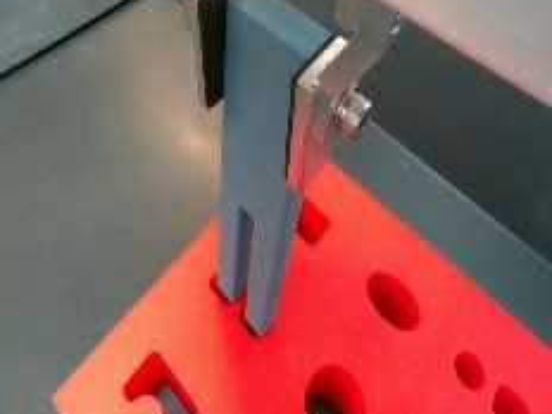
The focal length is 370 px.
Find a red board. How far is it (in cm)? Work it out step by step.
Pixel: (441, 396)
Edge pixels: (108, 336), (531, 336)
Apparent size = 531 - 108 = 423 px
True size: about 26.9 cm
Distance from the camera = focal length * true size / apparent size = 370 * 26.9 / 423 = 23.5 cm
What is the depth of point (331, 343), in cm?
23.1
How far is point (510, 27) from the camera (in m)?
0.06
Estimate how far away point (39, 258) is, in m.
0.31
